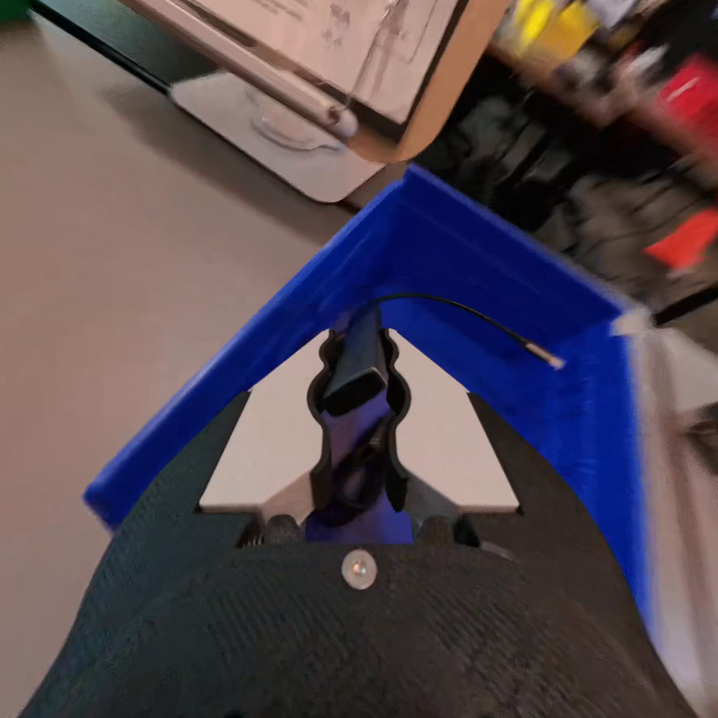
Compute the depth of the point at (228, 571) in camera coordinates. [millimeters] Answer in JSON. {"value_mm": 49}
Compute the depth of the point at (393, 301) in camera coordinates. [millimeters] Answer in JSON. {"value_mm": 307}
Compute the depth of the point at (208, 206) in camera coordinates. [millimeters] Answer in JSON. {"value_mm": 288}
